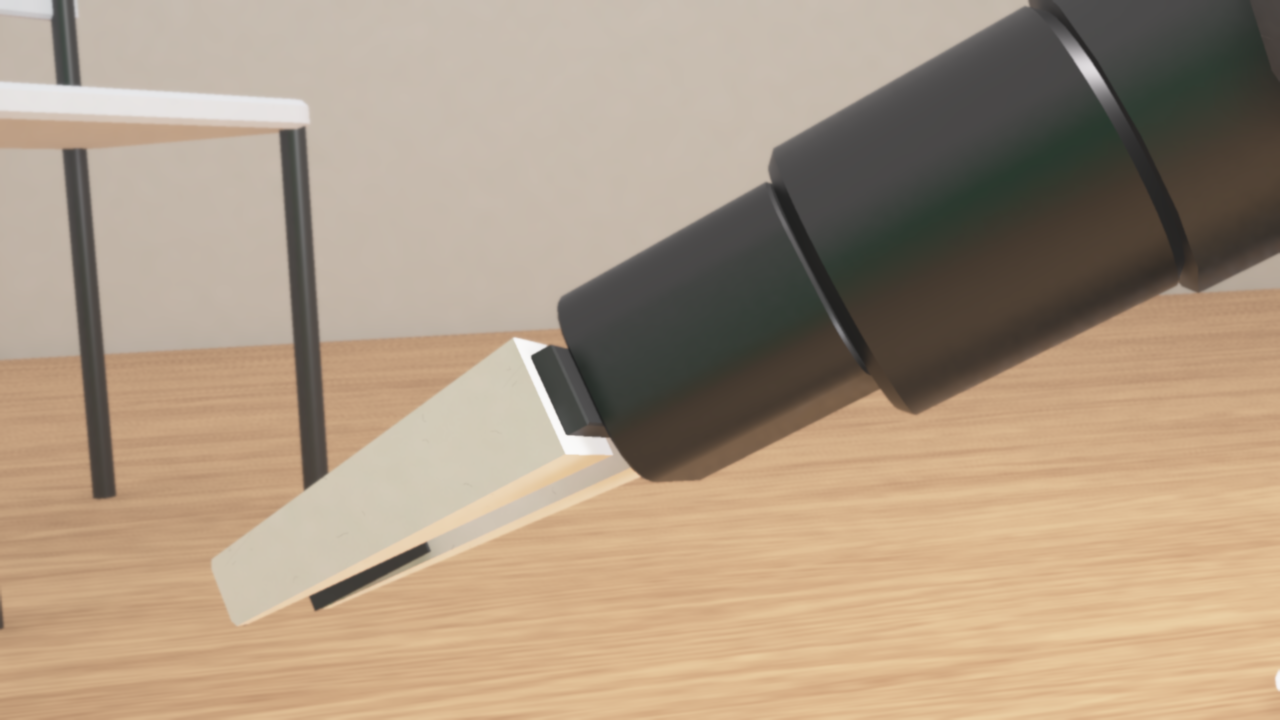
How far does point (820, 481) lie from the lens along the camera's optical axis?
1576 mm

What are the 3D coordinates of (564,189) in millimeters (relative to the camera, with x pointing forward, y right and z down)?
(3612, -208, -470)

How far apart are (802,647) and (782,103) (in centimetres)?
289.0

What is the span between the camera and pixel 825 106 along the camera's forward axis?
3742mm

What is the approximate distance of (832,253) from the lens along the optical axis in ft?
0.89

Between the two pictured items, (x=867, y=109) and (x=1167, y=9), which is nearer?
(x=1167, y=9)

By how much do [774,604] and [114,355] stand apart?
269.9 cm

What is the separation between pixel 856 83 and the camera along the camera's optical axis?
3.75 metres

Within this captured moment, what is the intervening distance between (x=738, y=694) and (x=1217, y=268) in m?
0.69

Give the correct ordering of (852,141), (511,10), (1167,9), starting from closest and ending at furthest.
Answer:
1. (1167,9)
2. (852,141)
3. (511,10)

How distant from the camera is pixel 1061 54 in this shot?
26.2cm

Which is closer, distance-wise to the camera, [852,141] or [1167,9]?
[1167,9]

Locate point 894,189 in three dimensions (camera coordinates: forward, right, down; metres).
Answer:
(0.268, 0.052, -0.035)

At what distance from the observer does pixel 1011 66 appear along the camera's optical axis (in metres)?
0.27

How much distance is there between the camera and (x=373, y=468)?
29.8 centimetres

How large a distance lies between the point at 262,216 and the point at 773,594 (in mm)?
2636

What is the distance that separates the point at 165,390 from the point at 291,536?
8.150 ft

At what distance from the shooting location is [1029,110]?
0.26 metres

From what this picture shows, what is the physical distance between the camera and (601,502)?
1.51m

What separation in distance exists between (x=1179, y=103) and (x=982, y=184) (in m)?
0.04

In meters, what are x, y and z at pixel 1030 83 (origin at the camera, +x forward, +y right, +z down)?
(0.263, 0.078, -0.055)

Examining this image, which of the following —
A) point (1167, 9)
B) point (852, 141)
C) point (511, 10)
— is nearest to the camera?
point (1167, 9)
